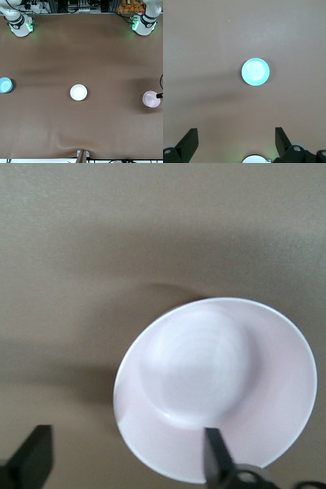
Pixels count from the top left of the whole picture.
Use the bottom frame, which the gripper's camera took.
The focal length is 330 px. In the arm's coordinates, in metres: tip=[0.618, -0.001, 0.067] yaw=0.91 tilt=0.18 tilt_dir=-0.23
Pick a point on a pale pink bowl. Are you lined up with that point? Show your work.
Pale pink bowl: pixel (213, 385)
Going straight down, the gripper lands at: (126, 416)
Error right in the image ~ 0.063 m
Error up in the image ~ 0.004 m
Image right, in the arm's axes = (cos(yaw), sin(yaw)) = (cos(0.91), sin(0.91)) = (0.614, 0.790)
Image up, in the arm's axes = (-sin(yaw), cos(yaw)) = (-0.790, 0.614)
Move = error right * image right + error up * image up = 0.063 * (0.614, 0.790) + 0.004 * (-0.790, 0.614) = (0.036, 0.052) m
Target = tip + move = (0.618, -0.001) + (0.036, 0.052) = (0.654, 0.051) m
Distance to move = sqrt(0.036**2 + 0.052**2) = 0.063 m
Lined up (within 0.02 m)? 0.063 >= 0.02, so no
